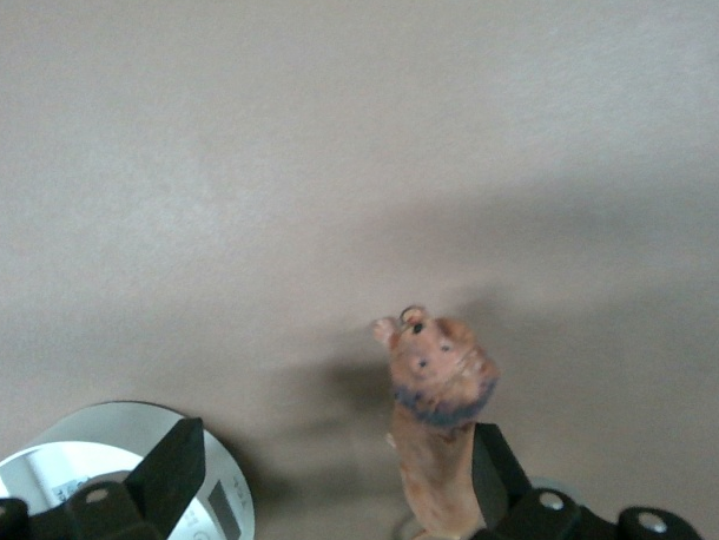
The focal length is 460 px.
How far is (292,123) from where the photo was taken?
192mm

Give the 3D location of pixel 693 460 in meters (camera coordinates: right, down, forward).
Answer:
(0.154, 0.088, 0.205)

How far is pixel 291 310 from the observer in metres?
0.203

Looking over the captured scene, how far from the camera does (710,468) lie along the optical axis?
20.5 centimetres

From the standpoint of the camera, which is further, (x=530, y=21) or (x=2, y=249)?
(x=2, y=249)

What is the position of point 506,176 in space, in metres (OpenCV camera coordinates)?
(0.062, -0.039, 0.191)

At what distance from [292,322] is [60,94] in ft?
0.451

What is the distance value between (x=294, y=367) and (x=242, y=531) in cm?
7.7

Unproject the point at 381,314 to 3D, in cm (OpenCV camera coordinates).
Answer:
(1.0, 2.0, 20.2)

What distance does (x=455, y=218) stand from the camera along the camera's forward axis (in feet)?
0.639

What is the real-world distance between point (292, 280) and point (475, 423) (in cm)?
9.8

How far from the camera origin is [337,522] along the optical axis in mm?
217

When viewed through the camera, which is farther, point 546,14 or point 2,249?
point 2,249

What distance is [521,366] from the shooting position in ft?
0.664

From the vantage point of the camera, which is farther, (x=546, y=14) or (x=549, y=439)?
(x=549, y=439)

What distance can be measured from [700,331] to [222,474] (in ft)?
0.729

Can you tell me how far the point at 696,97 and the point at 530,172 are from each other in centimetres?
7.2

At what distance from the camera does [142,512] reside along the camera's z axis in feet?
0.370

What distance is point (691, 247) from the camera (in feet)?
0.629

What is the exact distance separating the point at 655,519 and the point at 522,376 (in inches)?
4.34

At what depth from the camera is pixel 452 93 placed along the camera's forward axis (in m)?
0.188
